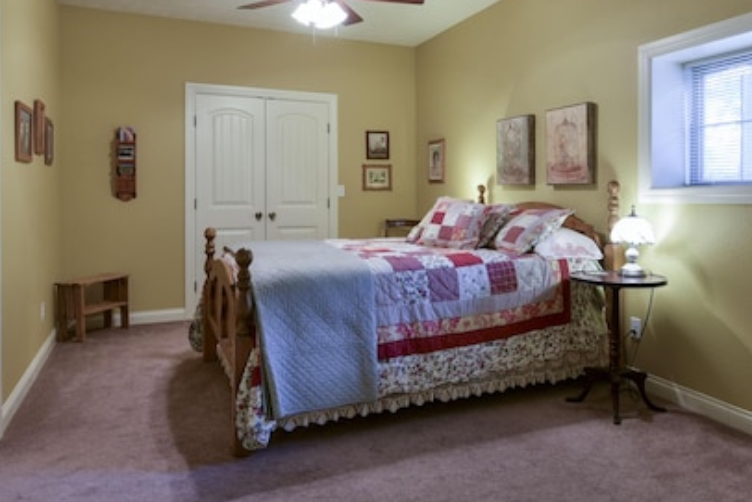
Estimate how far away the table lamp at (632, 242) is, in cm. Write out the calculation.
Opposite edges: (640, 216), (621, 274)
Actual span ~ 33.1 cm
Span in pixels = sqrt((640 - 621)**2 + (274 - 216)**2) = 61 px
Focal length ~ 600 px
Depth = focal length * actual span / span in pixels = 600 * 33.1 / 61 = 325.6 cm
